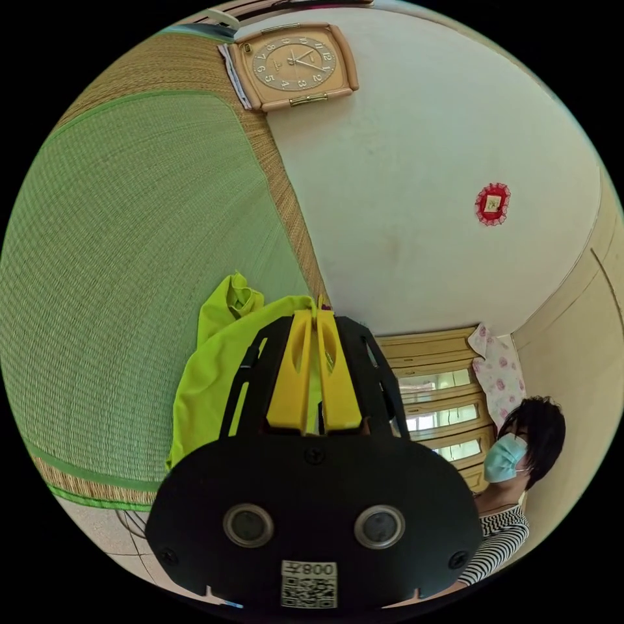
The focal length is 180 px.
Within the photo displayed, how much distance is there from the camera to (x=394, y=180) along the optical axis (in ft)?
2.092

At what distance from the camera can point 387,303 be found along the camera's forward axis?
1433mm

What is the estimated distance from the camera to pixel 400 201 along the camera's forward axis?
720mm

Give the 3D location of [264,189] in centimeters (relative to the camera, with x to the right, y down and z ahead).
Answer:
(-15.6, -40.1, 48.1)

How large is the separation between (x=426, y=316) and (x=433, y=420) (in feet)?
3.353

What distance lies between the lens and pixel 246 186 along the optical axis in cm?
38.6

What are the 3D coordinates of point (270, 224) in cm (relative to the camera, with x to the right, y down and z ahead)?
(-13.9, -29.3, 52.9)

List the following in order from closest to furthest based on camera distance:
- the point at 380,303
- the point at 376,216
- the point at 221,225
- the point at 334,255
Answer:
the point at 221,225
the point at 376,216
the point at 334,255
the point at 380,303

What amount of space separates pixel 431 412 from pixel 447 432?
0.922 feet

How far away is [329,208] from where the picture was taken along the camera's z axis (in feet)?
2.653

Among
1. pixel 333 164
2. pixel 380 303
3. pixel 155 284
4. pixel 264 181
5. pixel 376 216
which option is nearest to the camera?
pixel 155 284

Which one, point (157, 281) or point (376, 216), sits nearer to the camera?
point (157, 281)

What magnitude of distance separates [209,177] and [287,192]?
473mm

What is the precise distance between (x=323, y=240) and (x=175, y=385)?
974mm

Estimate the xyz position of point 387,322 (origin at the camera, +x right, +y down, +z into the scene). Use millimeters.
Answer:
(710, 57, 1683)

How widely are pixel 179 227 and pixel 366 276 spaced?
3.736 ft

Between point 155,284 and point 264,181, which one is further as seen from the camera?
point 264,181

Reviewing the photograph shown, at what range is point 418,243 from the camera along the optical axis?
3.001 ft

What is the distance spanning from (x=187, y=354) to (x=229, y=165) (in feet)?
1.381

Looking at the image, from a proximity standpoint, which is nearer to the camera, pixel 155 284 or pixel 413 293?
pixel 155 284

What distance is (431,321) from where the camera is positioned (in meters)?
1.620

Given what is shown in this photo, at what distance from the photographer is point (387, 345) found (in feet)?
6.102

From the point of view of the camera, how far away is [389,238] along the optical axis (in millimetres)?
916
